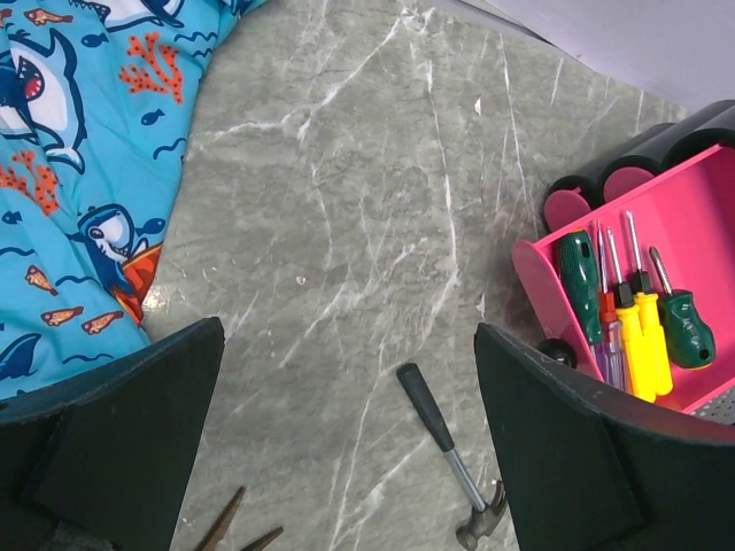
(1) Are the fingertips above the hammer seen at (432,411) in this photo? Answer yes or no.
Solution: yes
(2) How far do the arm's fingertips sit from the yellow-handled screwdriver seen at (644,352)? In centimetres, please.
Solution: 29.5 centimeters
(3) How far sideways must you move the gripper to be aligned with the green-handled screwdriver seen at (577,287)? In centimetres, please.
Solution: 15.7 centimeters to the right
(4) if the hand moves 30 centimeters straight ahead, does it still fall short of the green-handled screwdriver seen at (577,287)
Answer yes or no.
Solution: no
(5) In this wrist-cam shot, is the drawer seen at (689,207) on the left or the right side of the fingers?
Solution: right
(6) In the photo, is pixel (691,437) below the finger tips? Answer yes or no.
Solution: yes
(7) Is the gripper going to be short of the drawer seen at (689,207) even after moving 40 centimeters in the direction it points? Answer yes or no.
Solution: no
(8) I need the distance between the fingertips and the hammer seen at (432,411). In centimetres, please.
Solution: 24.9 centimeters
